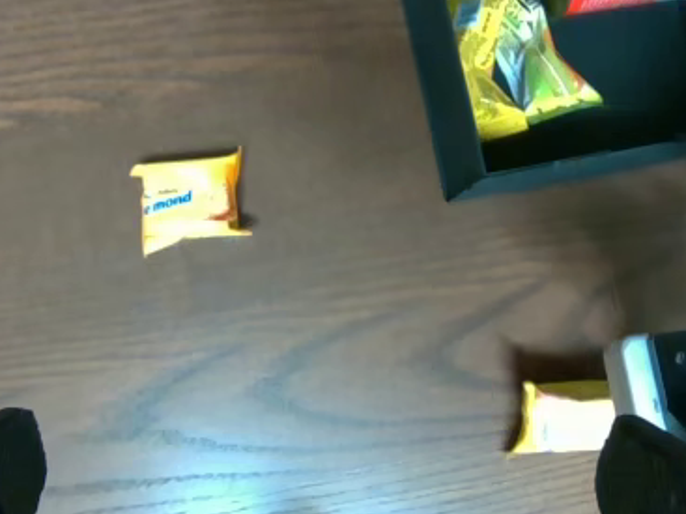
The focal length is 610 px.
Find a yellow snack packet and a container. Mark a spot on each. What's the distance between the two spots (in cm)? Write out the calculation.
Yellow snack packet: pixel (189, 187), depth ≈ 39.2 cm
Container: pixel (683, 60), depth ≈ 42.9 cm
Gap in the image plane ≈ 35.5 cm
Depth gap = 42.9 - 39.2 = 3.7 cm
Distance = √(gap in the image plane² + depth gap²) = √(35.5² + 3.7²) = 35.7 cm
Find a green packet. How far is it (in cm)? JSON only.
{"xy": [550, 90], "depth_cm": 39.2}
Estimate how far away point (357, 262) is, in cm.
41.3
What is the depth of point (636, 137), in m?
0.422
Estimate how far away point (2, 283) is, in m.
0.410
